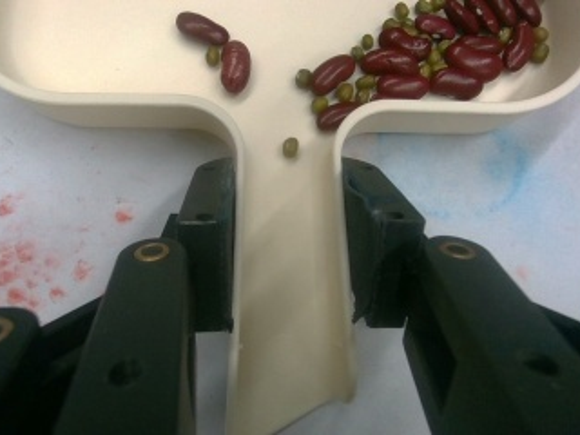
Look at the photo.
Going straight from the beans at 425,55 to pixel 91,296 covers 11 centimetres.
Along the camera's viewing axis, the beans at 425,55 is 11 centimetres out.
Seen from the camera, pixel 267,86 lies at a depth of 11 centimetres.
